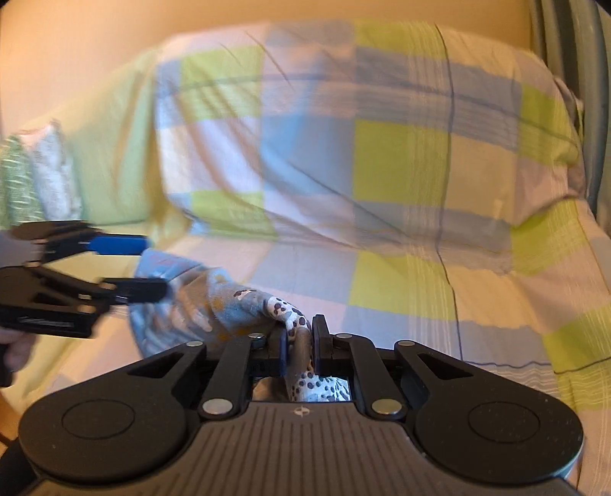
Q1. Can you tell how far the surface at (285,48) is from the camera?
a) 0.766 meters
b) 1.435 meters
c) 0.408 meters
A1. c) 0.408 meters

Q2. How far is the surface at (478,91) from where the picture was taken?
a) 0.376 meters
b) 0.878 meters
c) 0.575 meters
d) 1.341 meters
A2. a) 0.376 meters

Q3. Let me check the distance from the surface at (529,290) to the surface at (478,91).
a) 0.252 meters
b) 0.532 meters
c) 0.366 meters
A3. c) 0.366 meters

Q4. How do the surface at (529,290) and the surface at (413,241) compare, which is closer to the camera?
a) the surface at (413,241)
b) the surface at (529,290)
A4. b) the surface at (529,290)

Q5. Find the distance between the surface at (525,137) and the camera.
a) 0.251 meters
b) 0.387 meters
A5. b) 0.387 meters

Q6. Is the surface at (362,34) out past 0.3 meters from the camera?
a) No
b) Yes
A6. b) Yes

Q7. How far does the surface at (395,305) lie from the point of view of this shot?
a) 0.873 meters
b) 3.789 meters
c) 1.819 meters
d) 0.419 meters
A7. d) 0.419 meters

